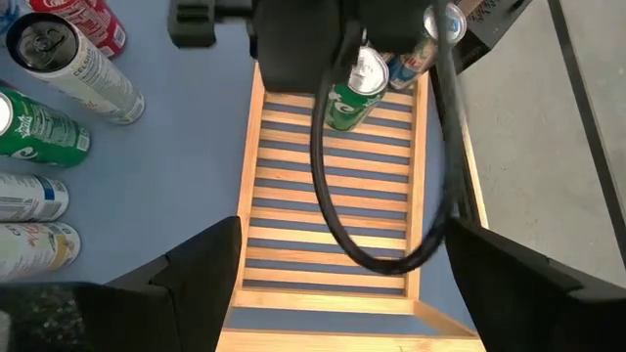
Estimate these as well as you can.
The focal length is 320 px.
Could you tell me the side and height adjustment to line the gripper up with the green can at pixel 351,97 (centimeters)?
I'd say 2.6 centimetres right and 1.5 centimetres up.
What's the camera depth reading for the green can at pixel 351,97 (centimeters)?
Looks like 35.6 centimetres.
